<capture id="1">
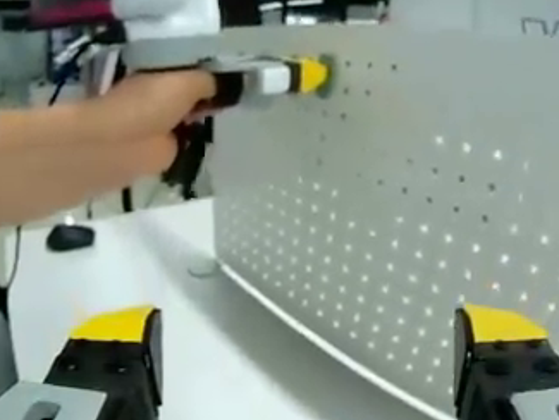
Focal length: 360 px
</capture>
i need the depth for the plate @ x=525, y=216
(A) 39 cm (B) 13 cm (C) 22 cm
C
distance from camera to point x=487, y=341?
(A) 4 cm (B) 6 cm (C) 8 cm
C
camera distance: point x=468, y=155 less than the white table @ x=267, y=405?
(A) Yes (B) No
A
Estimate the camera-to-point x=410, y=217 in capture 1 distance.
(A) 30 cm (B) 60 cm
A
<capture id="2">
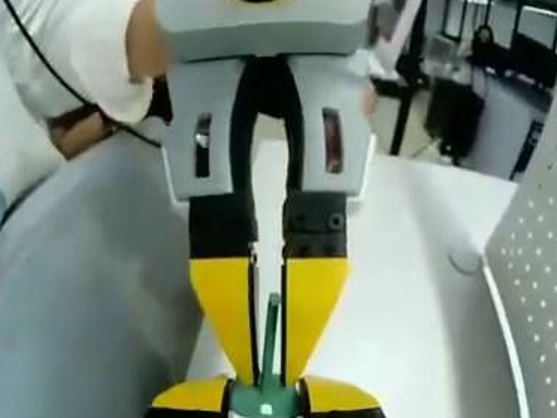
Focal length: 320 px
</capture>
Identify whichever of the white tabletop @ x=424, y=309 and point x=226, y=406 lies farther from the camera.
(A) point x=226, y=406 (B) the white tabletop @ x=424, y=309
B
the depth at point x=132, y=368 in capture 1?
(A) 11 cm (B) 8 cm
B
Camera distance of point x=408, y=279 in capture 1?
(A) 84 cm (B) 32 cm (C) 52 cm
B
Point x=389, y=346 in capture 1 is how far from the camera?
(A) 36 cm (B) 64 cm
A
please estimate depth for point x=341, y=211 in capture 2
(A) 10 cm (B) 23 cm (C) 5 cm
A
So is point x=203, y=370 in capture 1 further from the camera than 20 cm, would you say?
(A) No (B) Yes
B
